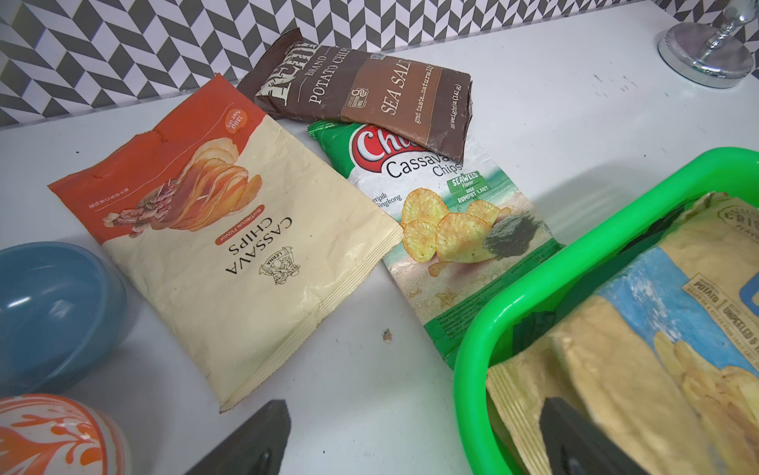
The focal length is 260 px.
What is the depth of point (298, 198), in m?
0.236
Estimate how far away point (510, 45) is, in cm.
45.2
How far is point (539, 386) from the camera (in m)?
0.155
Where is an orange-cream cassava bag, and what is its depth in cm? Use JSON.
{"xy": [229, 229], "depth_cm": 22.7}
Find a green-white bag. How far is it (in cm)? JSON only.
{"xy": [443, 213], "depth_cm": 27.4}
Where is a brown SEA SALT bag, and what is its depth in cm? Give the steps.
Pixel: (370, 90)
Edges: (255, 65), (470, 118)
Span in the image = sqrt((470 - 255)**2 + (118 - 65)**2) = 221 px
Actual span ~ 27.1 cm
Distance = focal length * actual span / span in the image = 260 * 27.1 / 221 = 31.9 cm
